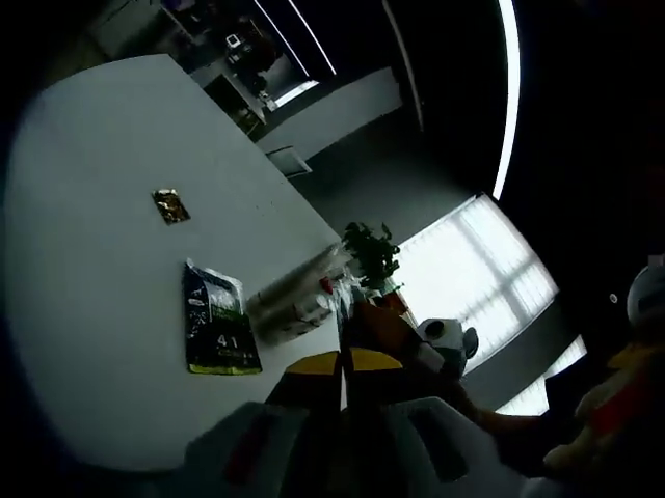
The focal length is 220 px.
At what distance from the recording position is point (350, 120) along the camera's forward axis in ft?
9.208

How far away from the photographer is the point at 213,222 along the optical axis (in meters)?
0.375

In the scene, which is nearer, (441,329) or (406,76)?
(441,329)

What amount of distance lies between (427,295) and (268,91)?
6.031 meters

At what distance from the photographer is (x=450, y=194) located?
2.738 m

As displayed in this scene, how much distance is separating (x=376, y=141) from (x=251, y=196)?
353.5cm

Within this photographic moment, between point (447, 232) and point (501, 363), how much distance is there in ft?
5.877

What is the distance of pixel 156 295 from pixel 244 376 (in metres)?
0.153

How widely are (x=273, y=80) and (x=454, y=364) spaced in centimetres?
648.4

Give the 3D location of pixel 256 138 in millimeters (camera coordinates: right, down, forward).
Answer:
(-1099, -1488, 2562)

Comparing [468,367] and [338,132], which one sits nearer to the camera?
[468,367]

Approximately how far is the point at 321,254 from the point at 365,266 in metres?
0.816

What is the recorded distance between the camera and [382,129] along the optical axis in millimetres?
3632

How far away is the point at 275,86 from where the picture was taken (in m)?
4.569

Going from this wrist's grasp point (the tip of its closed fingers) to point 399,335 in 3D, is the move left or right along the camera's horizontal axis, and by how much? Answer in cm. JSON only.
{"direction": "right", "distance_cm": 5.2}

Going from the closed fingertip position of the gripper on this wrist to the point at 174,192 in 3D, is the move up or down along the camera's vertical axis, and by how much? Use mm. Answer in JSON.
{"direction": "up", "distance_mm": 148}

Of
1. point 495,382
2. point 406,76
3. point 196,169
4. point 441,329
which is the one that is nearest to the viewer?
point 441,329

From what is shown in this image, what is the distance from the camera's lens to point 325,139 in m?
2.940

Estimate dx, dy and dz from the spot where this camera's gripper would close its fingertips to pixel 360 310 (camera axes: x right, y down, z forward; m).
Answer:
(0.019, -0.005, 0.030)

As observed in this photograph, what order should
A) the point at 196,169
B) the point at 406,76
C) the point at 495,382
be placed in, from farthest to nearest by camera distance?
the point at 406,76
the point at 495,382
the point at 196,169

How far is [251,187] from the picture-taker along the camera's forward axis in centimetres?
66.5

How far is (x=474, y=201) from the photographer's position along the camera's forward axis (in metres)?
2.586

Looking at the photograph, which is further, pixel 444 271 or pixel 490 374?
pixel 444 271

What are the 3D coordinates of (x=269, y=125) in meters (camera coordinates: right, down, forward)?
(-0.927, -1.690, 2.564)

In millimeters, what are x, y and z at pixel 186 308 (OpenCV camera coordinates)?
(-186, 74, 217)

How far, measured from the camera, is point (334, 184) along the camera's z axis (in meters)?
3.466

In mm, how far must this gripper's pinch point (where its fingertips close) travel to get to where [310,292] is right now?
230
